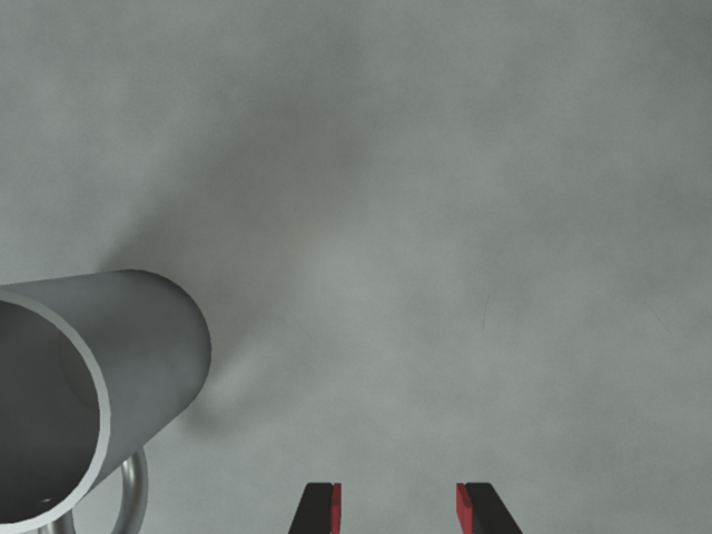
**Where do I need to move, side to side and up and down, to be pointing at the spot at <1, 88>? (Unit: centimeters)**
left 17.4 centimeters; up 14.9 centimeters

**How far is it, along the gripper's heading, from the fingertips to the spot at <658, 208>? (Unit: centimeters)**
6.0 centimeters

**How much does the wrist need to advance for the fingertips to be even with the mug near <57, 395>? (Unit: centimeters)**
5.6 centimeters

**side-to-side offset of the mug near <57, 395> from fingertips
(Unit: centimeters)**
left 14.5 centimeters

